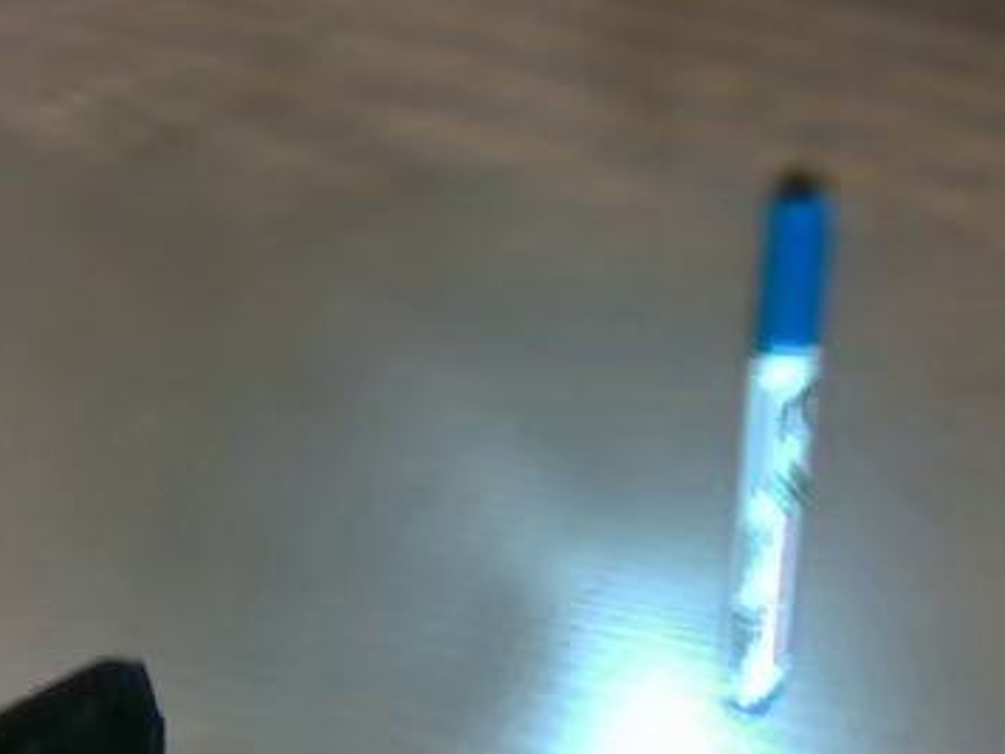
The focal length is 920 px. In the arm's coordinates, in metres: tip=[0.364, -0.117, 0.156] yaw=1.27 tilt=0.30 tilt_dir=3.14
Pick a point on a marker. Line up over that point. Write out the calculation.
Marker: at (800, 224)
Going straight down, the gripper lands at: (625, 414)
Gap right in the image: about 0.043 m
Gap up in the image: about 0.052 m
Image right, in the arm's axes = (cos(yaw), sin(yaw)) = (cos(1.27), sin(1.27)) = (0.296, 0.955)
Image up, in the arm's axes = (-sin(yaw), cos(yaw)) = (-0.955, 0.296)
Move = gap right * image right + gap up * image up = 0.043 * (0.296, 0.955) + 0.052 * (-0.955, 0.296) = (-0.037, 0.056) m
Goal = tip + move = (0.364, -0.117) + (-0.037, 0.056) = (0.327, -0.061) m
Distance to move = sqrt((-0.037)^2 + 0.056^2) = 0.067 m
Lined up before moving (within 0.02 m)? 0.067 >= 0.02, so no
